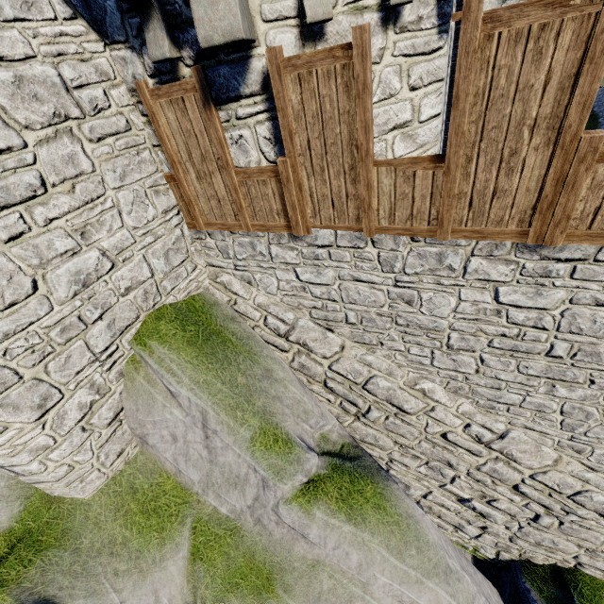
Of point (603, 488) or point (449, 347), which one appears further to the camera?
point (603, 488)

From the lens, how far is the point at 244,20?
3.04 m

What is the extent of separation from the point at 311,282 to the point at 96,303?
128 inches

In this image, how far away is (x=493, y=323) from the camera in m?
4.37

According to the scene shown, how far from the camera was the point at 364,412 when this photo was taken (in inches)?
258

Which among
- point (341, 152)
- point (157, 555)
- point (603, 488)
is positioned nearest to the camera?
point (341, 152)

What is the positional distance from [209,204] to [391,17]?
11.5ft

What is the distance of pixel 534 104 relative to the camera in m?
2.72

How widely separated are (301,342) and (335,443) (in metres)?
2.10

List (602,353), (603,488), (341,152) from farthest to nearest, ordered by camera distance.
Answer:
(603,488), (602,353), (341,152)

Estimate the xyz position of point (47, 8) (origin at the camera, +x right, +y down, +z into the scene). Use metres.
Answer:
(-2.85, -3.28, 3.38)

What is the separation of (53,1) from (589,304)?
719 centimetres

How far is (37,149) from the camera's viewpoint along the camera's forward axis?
346cm

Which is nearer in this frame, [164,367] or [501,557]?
[164,367]

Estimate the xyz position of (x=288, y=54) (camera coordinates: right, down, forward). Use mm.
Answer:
(-162, -2930, 3572)

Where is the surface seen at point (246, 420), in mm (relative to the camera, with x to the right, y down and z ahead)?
(-882, 1892, 4824)

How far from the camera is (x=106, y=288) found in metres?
4.38

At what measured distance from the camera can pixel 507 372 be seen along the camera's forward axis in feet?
15.9

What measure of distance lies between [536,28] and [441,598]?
7691mm

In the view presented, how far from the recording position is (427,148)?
16.4 feet

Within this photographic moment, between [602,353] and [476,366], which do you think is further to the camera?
[476,366]

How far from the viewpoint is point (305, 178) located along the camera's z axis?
4.05m

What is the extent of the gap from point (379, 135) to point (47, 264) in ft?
15.8
